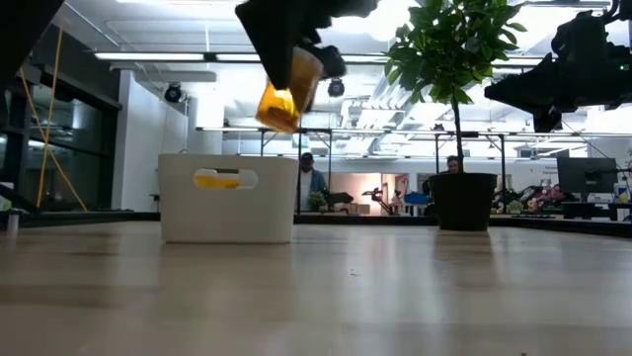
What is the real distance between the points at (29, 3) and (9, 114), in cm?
13.2
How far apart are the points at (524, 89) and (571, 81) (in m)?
0.068
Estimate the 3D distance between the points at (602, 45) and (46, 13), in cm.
61.6
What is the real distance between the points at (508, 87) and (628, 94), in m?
0.121
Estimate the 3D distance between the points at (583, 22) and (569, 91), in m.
0.079
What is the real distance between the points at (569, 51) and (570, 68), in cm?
6.7
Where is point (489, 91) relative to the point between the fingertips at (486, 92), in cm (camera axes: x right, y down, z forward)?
0.1, 0.0, -0.6
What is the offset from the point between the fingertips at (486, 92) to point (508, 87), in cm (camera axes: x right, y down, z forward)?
1.8, -0.1, -2.0
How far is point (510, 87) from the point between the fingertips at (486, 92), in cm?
2.9
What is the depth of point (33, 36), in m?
0.384
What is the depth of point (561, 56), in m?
0.436
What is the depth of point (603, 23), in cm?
37.2
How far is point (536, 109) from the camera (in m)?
0.423
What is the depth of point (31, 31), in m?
0.379
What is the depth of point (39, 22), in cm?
38.1
